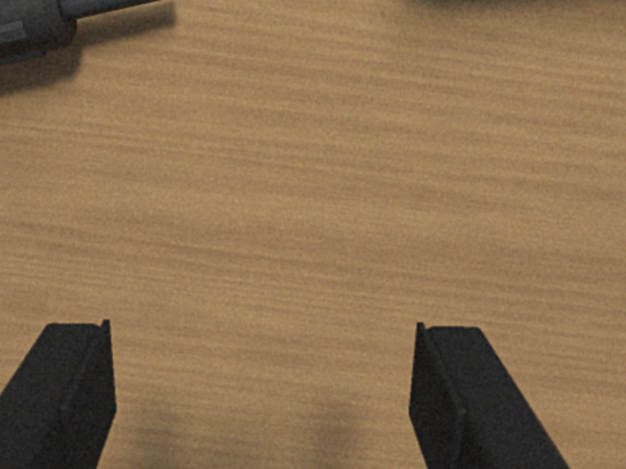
Estimate how far the spot at pixel column 312, row 383 lies from the spot at pixel column 612, row 130 in the physical scene. In cm, please.
Answer:
It comes to 13.0 centimetres.
Estimate how far the spot at pixel column 0, row 36 lies from the spot at pixel column 116, row 359 in the physical scene. In cm, please.
Answer:
It comes to 11.7 centimetres.
Estimate how far the spot at pixel column 427, row 260 lies from the spot at pixel column 206, row 444 in the physical scene. In cm, please.
Answer:
It comes to 10.8 centimetres.
what is the distance from camera to the spot at pixel column 116, row 359 minus the distance to the spot at pixel column 0, row 36
In cm, please.
Answer:
It's 5.7 centimetres farther away.
Say the depth of the spot at pixel column 198, row 370. In cm, please.
Answer:
23.9 centimetres from the camera.
Who is nearer to the camera, the spot at pixel column 612, row 130 or the spot at pixel column 206, row 444?
Answer:
The spot at pixel column 612, row 130 is closest.
How far back from the lens is the spot at pixel column 312, row 383, in cm?
Answer:
About 24.2 centimetres from the camera.
